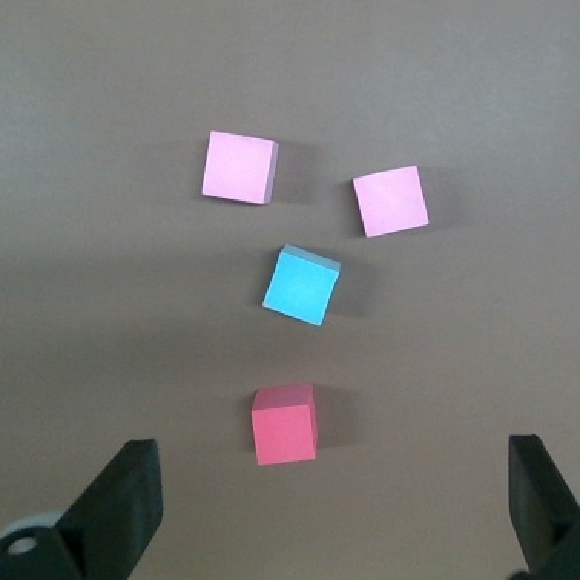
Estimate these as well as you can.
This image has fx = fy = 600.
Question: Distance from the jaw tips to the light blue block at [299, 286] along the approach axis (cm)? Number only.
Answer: 42.0

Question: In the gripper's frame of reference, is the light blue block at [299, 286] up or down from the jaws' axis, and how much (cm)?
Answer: down 4.5

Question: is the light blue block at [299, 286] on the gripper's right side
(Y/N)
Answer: N

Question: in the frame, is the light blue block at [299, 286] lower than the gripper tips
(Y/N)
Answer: N

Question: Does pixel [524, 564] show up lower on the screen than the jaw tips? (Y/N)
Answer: Y

